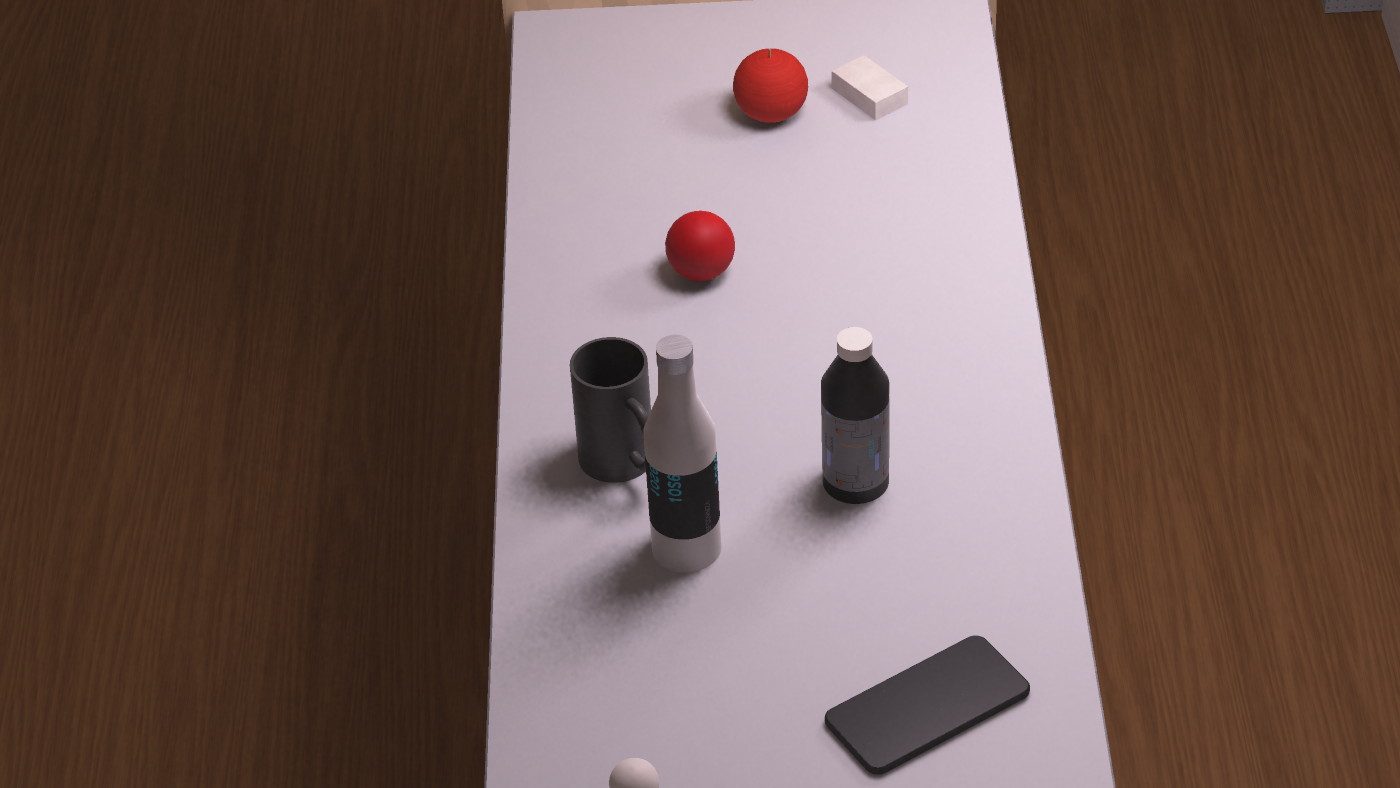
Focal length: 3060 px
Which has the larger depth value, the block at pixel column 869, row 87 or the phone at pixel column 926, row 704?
The block.
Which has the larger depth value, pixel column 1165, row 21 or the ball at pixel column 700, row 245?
Pixel column 1165, row 21.
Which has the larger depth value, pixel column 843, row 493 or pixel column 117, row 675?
Pixel column 117, row 675.
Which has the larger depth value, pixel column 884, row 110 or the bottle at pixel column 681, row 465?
Pixel column 884, row 110.
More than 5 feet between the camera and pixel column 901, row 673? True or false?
True.
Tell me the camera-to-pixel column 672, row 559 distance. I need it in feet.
8.6 feet.
